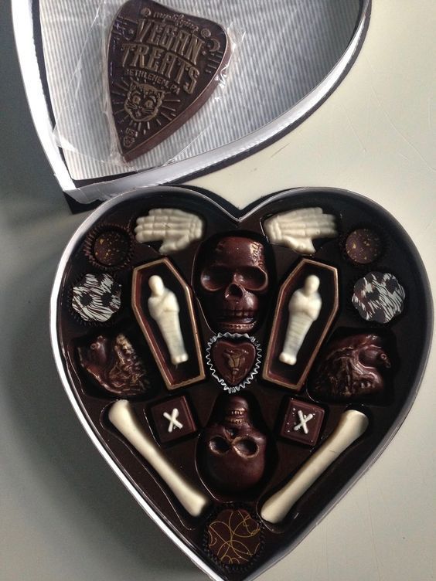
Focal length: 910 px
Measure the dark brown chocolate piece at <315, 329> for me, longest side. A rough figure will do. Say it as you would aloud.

seven centimetres

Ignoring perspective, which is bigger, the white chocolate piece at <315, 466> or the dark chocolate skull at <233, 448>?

the white chocolate piece

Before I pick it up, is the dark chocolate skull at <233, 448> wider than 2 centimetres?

yes

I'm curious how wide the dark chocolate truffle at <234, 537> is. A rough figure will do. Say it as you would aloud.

three centimetres

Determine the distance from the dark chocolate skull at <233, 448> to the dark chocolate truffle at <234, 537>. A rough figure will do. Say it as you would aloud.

five centimetres

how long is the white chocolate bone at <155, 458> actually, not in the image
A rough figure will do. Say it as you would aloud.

seven centimetres

